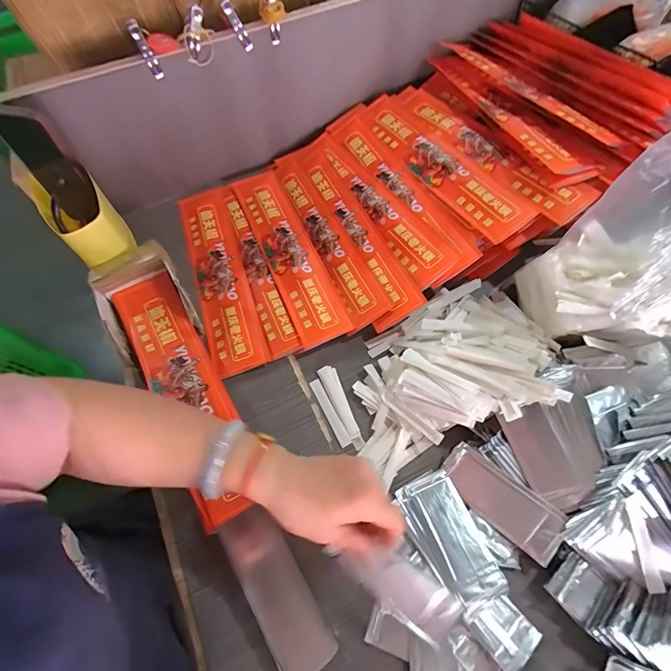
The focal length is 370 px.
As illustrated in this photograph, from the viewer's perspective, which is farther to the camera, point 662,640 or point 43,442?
point 662,640

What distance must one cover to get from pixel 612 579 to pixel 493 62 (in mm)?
699

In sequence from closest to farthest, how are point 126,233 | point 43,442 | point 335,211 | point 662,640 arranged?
point 43,442, point 662,640, point 126,233, point 335,211

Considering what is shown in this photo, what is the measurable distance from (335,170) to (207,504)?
19.83 inches

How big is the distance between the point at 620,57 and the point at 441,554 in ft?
2.312

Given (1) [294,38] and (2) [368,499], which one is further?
(1) [294,38]

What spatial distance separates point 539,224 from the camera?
1.609ft

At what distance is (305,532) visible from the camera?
310mm

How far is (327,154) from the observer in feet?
2.006

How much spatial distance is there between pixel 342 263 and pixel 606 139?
0.362 meters

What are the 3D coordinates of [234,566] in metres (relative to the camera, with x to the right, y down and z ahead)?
(-0.105, 0.240, 0.390)

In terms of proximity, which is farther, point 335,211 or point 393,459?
point 335,211

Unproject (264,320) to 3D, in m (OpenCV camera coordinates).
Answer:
(-0.097, -0.020, 0.517)

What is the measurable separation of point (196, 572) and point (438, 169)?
592 millimetres

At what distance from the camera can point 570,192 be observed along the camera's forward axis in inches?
19.05

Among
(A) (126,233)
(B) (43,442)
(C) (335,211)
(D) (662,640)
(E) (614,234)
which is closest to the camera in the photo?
(B) (43,442)

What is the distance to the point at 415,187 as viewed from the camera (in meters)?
0.546

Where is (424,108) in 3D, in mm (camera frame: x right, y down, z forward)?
(141, -361, 597)

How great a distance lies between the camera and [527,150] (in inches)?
20.21

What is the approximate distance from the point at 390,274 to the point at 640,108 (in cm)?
39.2

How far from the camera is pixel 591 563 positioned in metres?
0.364

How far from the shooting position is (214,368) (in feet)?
1.554

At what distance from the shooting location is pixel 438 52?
61.5 cm
